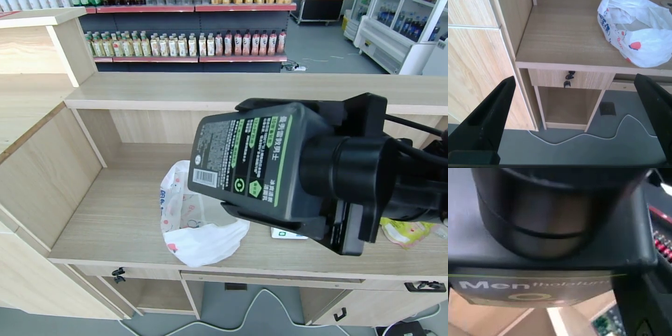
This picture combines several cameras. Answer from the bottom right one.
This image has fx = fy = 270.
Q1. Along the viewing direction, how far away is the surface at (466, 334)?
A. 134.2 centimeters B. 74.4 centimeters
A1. B

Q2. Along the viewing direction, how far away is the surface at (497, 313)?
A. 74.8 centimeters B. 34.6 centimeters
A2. A

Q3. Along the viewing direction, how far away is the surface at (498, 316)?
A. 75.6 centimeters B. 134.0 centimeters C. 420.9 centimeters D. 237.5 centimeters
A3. A

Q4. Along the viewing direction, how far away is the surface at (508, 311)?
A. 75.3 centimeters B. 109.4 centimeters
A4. A

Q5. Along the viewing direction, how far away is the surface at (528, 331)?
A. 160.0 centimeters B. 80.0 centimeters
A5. B

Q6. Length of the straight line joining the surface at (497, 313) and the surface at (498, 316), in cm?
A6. 1.1 centimeters

